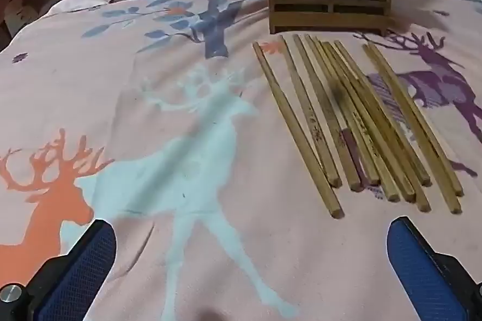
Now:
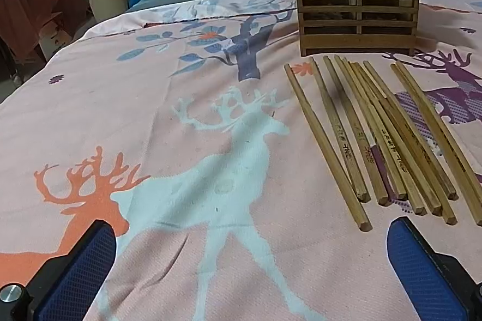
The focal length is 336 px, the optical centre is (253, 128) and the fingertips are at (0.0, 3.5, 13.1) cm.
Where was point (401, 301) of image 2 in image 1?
[376, 292]
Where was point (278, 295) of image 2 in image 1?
[249, 285]
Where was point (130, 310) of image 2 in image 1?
[98, 304]
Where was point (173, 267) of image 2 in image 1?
[140, 258]
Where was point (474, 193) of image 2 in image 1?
[448, 181]
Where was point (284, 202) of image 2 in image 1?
[253, 187]
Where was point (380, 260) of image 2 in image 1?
[354, 249]
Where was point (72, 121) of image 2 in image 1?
[36, 102]
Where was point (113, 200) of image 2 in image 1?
[76, 187]
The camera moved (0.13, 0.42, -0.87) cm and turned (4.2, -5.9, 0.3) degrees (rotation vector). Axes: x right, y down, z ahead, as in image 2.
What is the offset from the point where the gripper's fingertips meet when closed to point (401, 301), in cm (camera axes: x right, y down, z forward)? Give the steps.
In image 1: (376, 292)
Lens distortion: too large to triangulate
Estimated depth ≈ 14.0 cm
Right of the camera ≈ 7.4 cm
Down from the camera ≈ 8.6 cm
Offset = (right, down, depth) - fingertips = (7.4, 8.6, 14.0) - (0.0, 3.5, 13.1) = (7.4, 5.1, 0.9) cm
Between the fingers? no
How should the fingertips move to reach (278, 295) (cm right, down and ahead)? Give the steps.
In image 1: (249, 285)
Lens distortion: too large to triangulate
Estimated depth ≈ 15.4 cm
Right of the camera ≈ 1.2 cm
Down from the camera ≈ 8.4 cm
Offset = (right, down, depth) - fingertips = (1.2, 8.4, 15.4) - (0.0, 3.5, 13.1) = (1.2, 4.9, 2.3) cm
Between the fingers? no
